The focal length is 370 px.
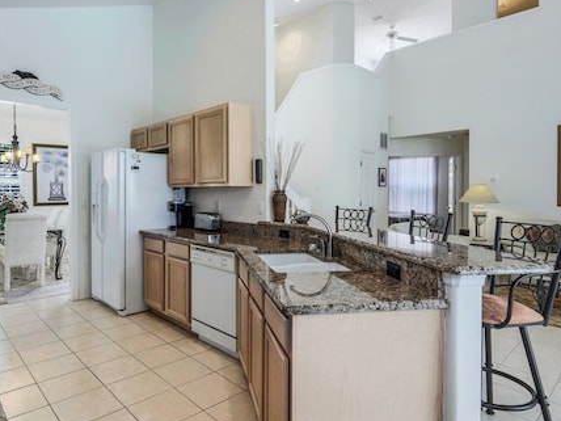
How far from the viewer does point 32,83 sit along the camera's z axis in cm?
391

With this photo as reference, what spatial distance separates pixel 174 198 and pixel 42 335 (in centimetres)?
188

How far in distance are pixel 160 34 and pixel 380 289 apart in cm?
455

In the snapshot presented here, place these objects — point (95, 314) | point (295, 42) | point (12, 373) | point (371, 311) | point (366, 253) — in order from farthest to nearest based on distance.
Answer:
point (295, 42) → point (95, 314) → point (12, 373) → point (366, 253) → point (371, 311)

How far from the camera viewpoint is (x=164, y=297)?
3.64 m

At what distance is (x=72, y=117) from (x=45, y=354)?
275 centimetres

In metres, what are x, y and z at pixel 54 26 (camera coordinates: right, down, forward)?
(-2.64, -2.14, 4.07)

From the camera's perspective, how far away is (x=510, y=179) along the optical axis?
229 inches

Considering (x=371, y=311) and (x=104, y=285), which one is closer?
(x=371, y=311)

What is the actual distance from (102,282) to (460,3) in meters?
7.53

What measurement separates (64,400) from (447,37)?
712cm

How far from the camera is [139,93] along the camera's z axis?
190 inches

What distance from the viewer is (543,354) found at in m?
3.21

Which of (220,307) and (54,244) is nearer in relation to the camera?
(220,307)

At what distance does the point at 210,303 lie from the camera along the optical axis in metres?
3.12

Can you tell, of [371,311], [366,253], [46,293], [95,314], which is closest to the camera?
[371,311]

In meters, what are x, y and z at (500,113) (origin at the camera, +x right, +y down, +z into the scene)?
(3.27, -1.47, 5.87)

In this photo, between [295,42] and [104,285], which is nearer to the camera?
[104,285]

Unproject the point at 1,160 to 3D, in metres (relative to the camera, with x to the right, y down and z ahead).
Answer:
(-5.22, -0.93, 6.51)

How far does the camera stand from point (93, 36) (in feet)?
14.3

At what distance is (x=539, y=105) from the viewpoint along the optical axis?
216 inches

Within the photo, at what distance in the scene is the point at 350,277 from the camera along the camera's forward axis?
6.22ft

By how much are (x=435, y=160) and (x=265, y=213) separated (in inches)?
235
